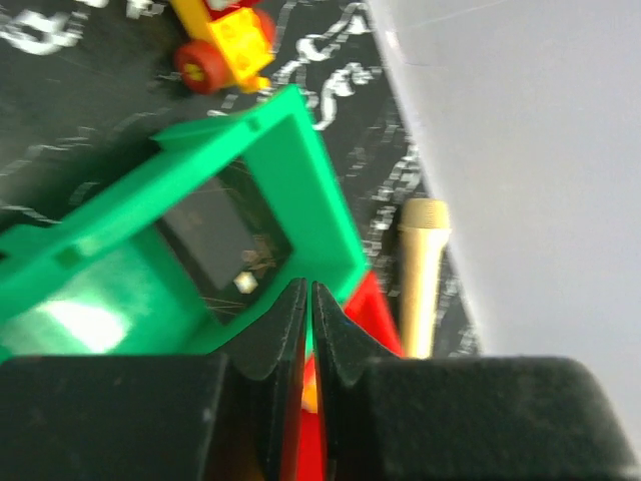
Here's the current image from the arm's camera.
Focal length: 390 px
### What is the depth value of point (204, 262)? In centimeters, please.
Close to 22.1cm.

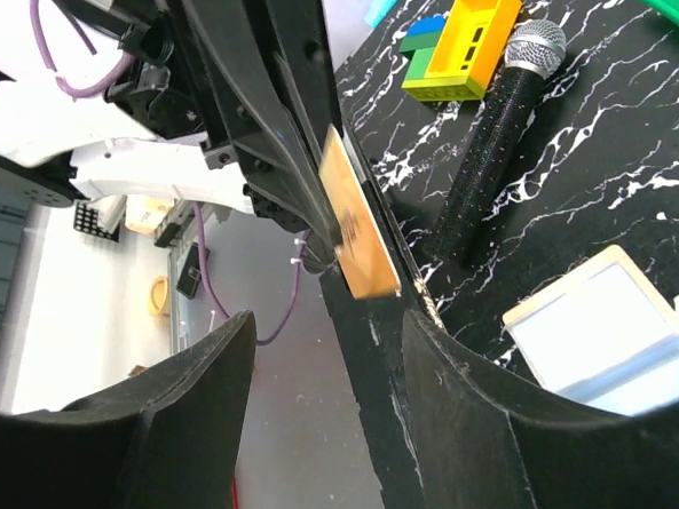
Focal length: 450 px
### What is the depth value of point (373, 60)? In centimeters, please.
Close to 63.9cm.

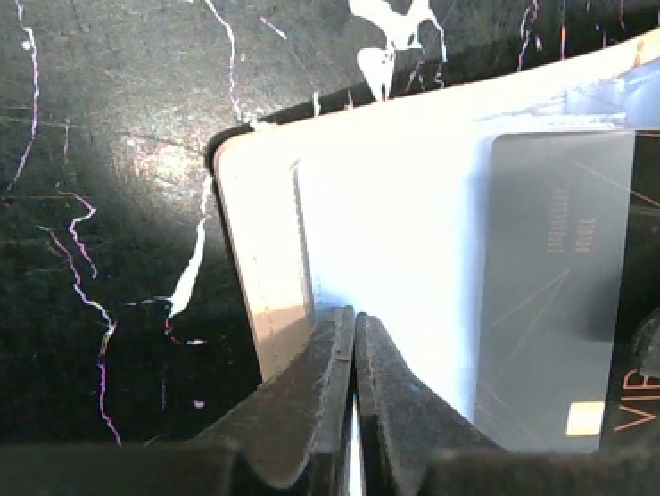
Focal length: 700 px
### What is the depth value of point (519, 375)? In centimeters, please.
Close to 15.9cm.

